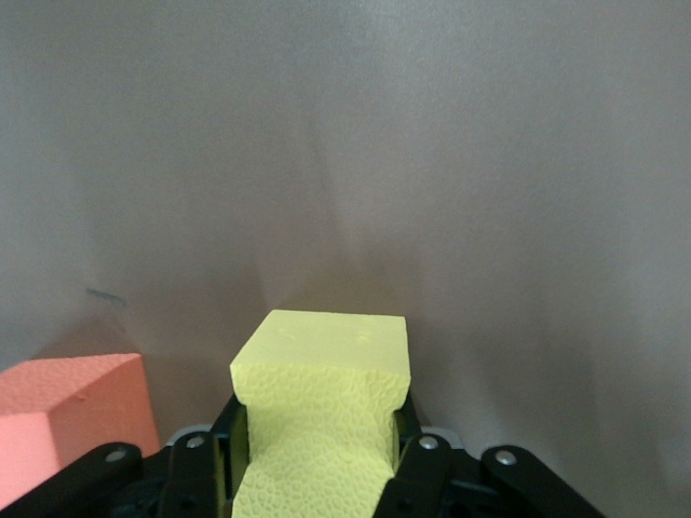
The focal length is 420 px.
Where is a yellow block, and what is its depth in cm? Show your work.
Location: (322, 378)
Edge pixels: (248, 413), (392, 413)
Apparent size = 392 − 248 = 144 px
Physical size ≈ 4.7 cm
Depth = focal length × physical size / apparent size = 420 × 4.7 / 144 = 13.7 cm
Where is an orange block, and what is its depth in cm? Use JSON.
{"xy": [66, 407], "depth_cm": 15.3}
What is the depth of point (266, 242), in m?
0.188
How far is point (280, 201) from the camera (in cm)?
18.5
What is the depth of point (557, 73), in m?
0.170
